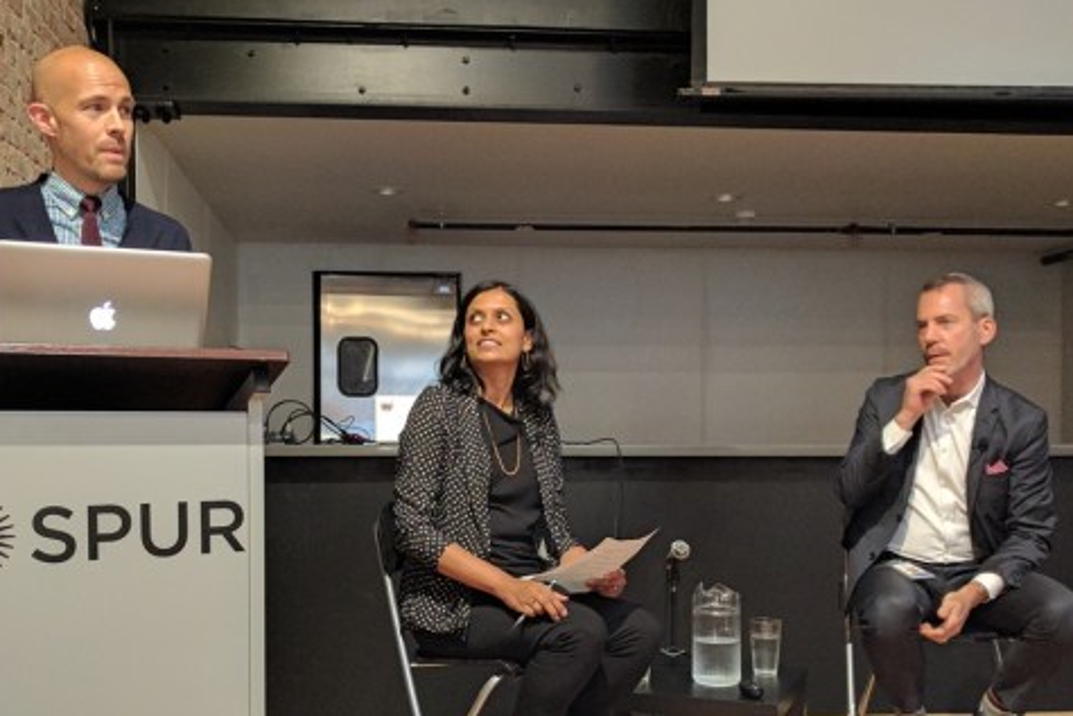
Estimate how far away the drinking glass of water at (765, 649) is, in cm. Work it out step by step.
Edges: (765, 616), (765, 682)
Real size ≈ 18.2 cm
Apparent size = 682 - 616 = 66 px
Focal length ≈ 990 px
Depth = focal length · real size / apparent size = 990 · 18.2 / 66 = 273.0 cm
